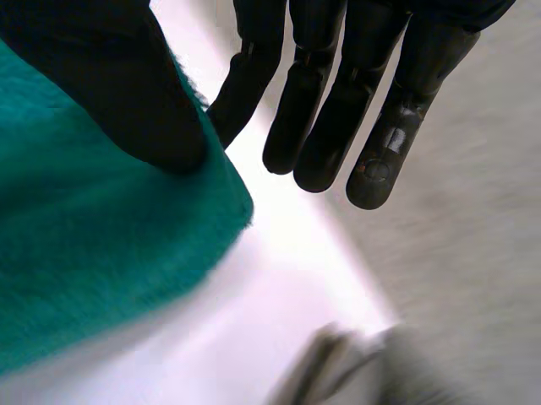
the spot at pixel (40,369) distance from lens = 16.8cm
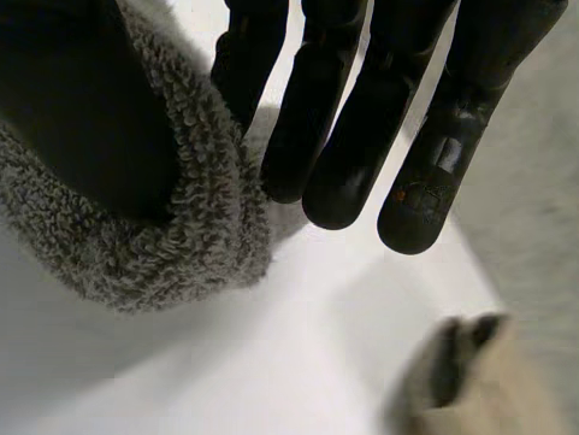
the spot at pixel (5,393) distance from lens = 14.2cm
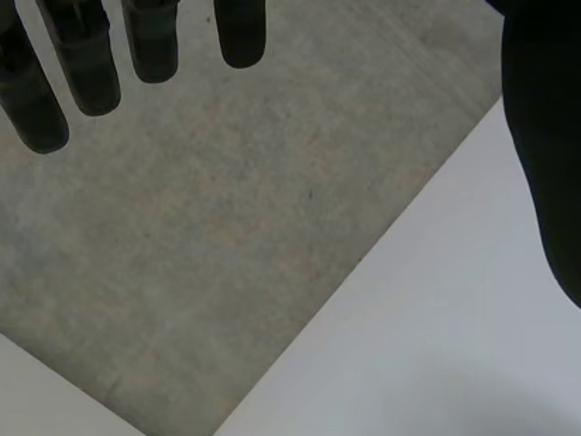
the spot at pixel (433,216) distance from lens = 60.1cm
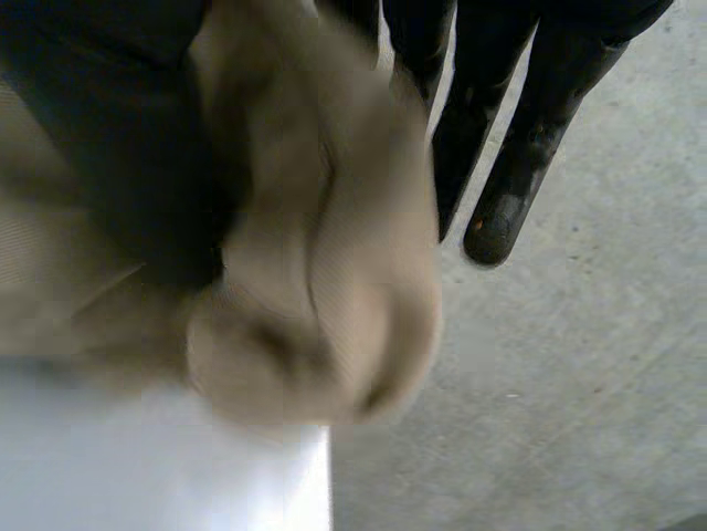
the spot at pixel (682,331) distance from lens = 62.3cm
